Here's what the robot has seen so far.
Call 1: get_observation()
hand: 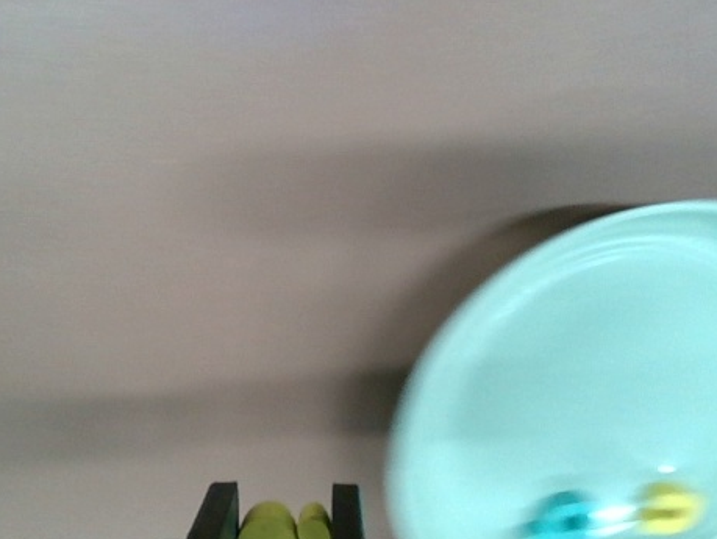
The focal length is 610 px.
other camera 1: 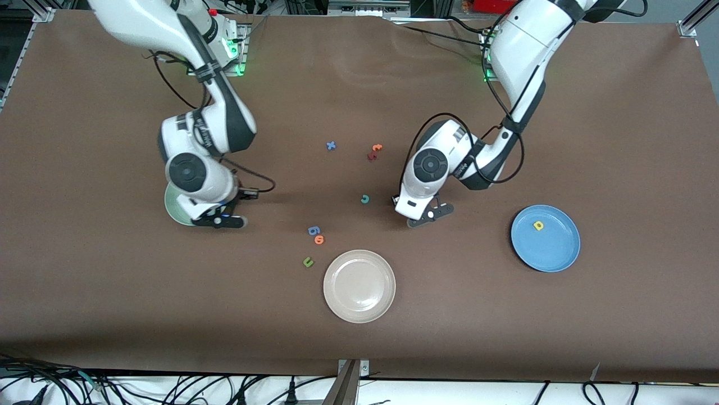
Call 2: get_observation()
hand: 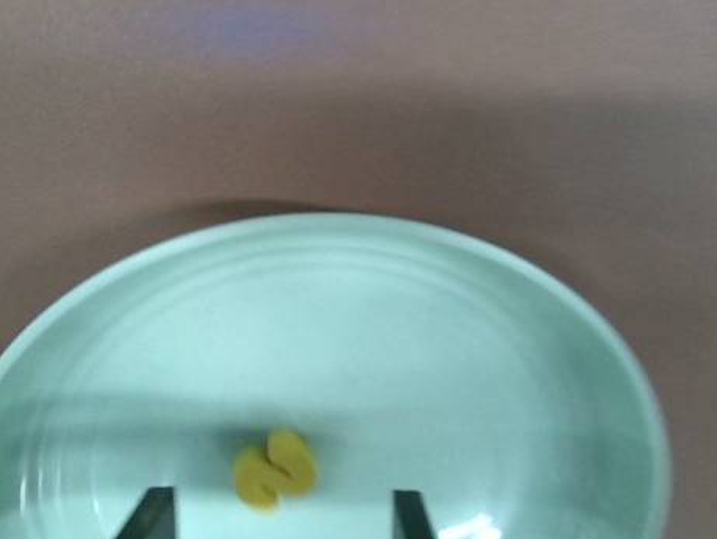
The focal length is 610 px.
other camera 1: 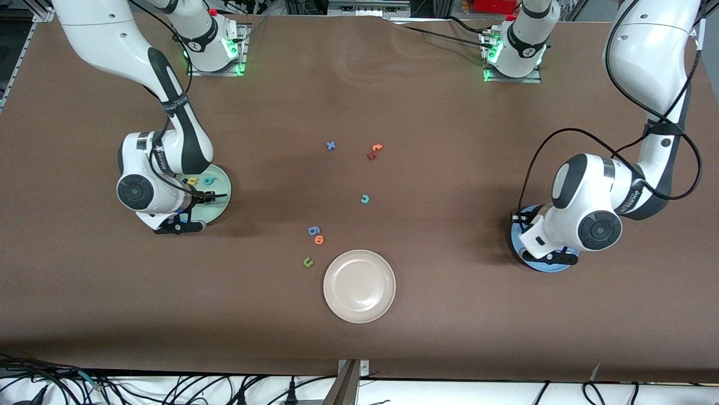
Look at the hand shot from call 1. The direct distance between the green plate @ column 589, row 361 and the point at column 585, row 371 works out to 0.4 centimeters.
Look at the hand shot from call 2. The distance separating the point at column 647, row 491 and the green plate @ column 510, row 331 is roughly 6.2 centimeters.
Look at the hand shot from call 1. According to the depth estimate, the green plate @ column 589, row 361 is 25.0 centimeters from the camera.
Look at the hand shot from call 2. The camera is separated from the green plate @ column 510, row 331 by 16.8 centimeters.
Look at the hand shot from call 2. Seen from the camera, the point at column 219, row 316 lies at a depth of 15.9 centimeters.
